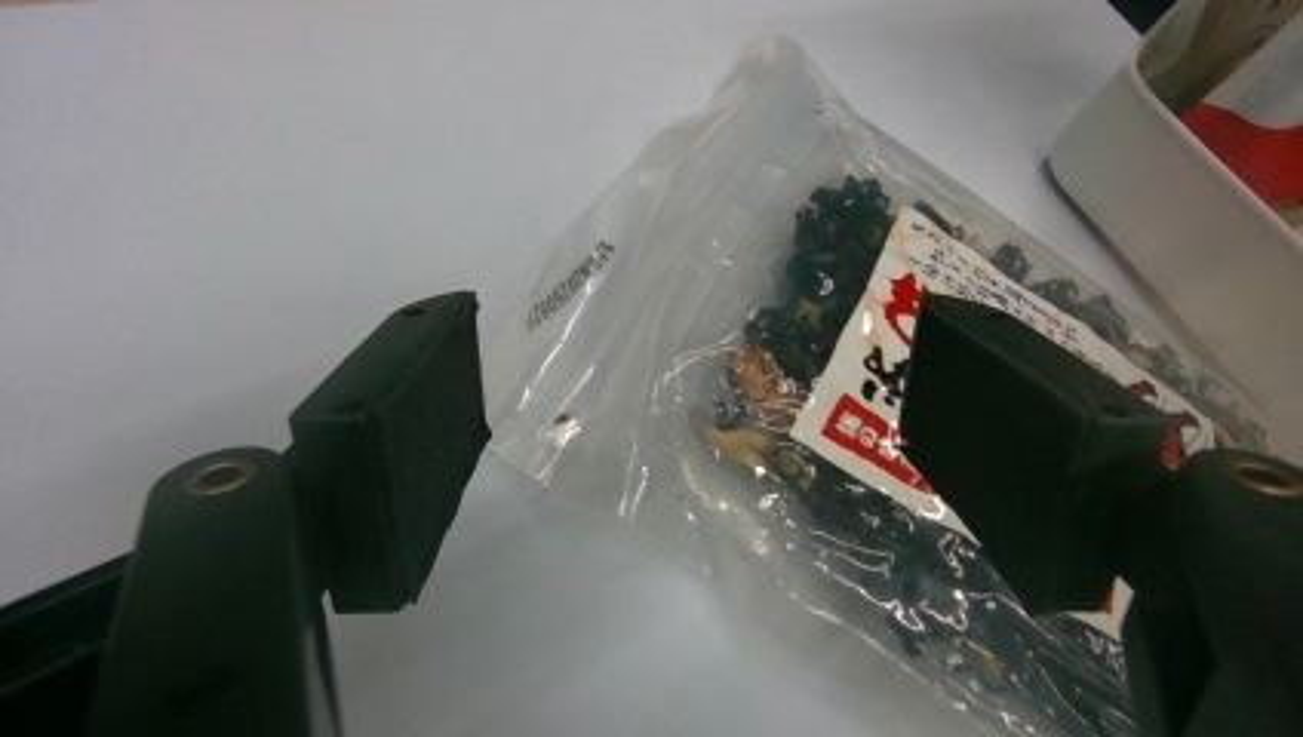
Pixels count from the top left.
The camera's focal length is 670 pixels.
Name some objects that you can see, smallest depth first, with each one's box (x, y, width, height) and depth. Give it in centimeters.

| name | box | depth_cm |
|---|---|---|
| clear plastic food bag | [486, 37, 780, 697] | 16.2 |
| white plastic container | [1048, 12, 255, 452] | 24.5 |

